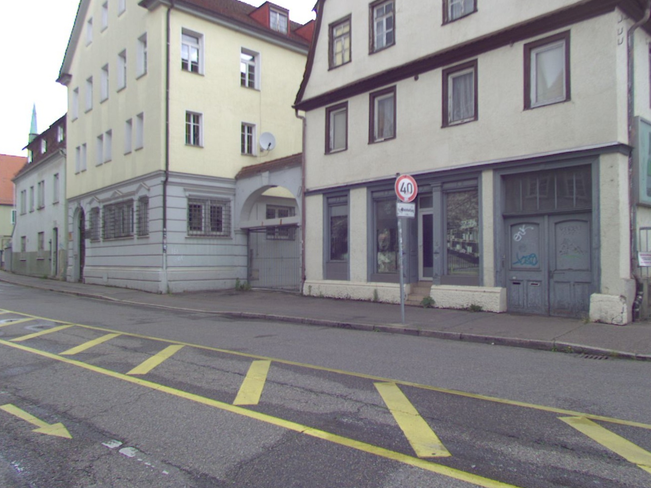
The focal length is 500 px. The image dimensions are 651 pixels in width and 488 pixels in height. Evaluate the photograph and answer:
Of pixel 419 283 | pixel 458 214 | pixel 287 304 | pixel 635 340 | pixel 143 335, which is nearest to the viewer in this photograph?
pixel 635 340

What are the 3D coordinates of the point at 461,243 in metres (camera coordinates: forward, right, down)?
(13.25, 3.62, -0.02)

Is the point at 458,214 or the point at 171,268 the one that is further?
the point at 171,268

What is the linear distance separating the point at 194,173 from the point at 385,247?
28.7 feet

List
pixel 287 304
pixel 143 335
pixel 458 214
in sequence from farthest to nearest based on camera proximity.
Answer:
pixel 287 304 → pixel 458 214 → pixel 143 335

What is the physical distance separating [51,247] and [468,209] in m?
26.2

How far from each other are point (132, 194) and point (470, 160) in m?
14.2

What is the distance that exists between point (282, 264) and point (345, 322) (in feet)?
36.7

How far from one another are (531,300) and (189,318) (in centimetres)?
863

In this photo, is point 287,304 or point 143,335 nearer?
point 143,335

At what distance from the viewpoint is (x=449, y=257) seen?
44.3ft

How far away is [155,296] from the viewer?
1886cm

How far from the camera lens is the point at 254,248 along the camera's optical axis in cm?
2152

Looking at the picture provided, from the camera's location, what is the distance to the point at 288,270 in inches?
894

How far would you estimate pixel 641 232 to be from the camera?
427 inches

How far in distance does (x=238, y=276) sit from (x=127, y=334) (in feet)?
35.5

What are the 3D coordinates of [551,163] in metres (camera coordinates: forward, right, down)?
(11.36, 5.13, -1.79)

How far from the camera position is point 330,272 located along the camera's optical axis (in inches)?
653

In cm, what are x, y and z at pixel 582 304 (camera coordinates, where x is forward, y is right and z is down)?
(1104, 569, 131)

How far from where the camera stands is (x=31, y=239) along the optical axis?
112ft

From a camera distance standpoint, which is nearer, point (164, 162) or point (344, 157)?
point (344, 157)

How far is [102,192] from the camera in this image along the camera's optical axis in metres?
23.2

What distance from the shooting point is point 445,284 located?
43.8ft
